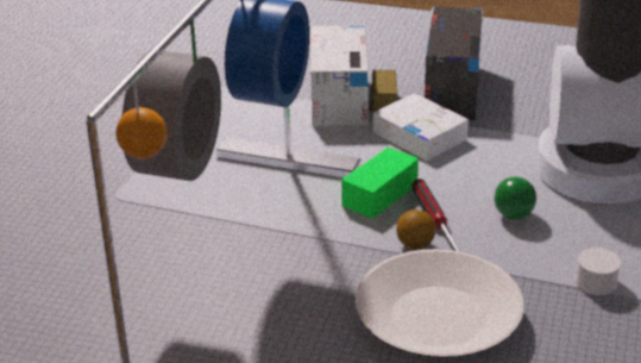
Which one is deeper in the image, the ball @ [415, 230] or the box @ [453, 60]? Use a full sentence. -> Of the pair the box @ [453, 60] and the ball @ [415, 230], the one farther out is the box.
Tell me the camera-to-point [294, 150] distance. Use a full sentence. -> The depth of point [294, 150] is 1.31 metres.
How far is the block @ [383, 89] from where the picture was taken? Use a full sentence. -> The block @ [383, 89] is at a depth of 1.38 metres.
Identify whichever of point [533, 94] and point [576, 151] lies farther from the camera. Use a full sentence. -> Between point [533, 94] and point [576, 151], the one lying at greater depth is point [533, 94].
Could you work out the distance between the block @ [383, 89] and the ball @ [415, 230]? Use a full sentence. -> The distance separating the block @ [383, 89] and the ball @ [415, 230] is roughly 0.28 metres.
